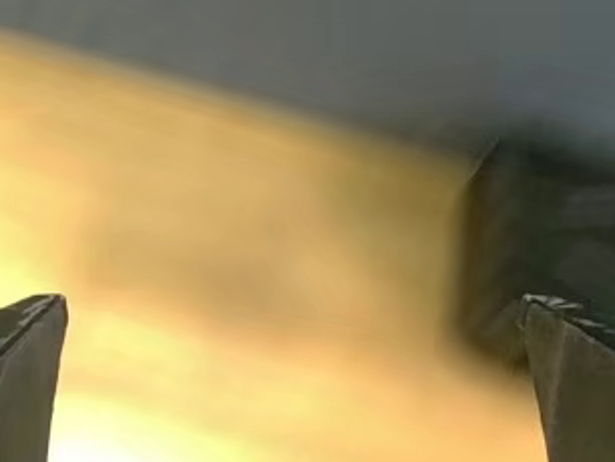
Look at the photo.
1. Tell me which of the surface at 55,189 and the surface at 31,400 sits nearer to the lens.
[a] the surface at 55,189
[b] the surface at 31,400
b
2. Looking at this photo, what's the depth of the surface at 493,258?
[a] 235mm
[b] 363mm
a
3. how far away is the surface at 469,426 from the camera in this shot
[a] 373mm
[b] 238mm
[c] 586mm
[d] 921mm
b
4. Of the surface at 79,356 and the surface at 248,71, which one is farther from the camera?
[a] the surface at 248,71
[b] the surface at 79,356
a
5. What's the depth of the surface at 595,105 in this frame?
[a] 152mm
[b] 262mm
b
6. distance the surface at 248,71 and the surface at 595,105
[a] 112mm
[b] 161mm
a
